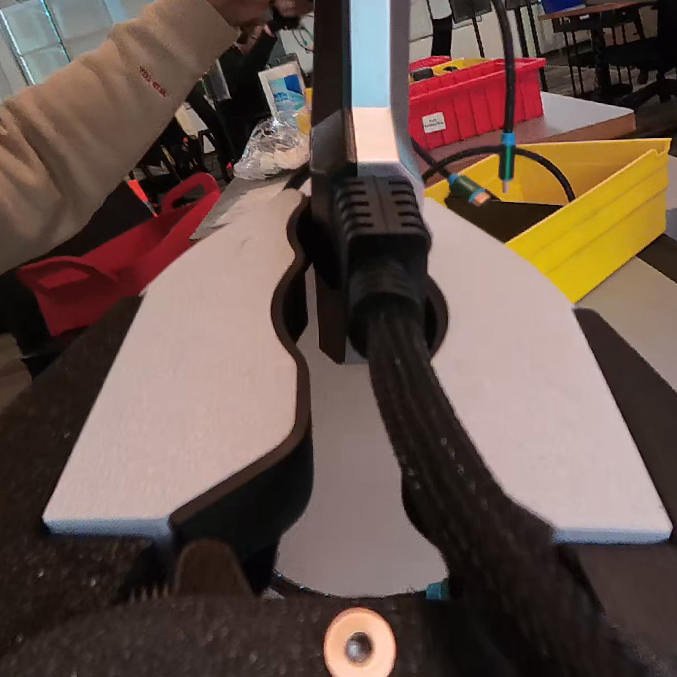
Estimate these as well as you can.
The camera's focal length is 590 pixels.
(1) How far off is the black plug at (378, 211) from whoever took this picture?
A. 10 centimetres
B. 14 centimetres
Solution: A
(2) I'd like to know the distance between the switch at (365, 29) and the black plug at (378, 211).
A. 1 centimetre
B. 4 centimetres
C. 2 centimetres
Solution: B
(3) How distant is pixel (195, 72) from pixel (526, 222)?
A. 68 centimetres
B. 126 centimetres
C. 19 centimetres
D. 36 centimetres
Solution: D
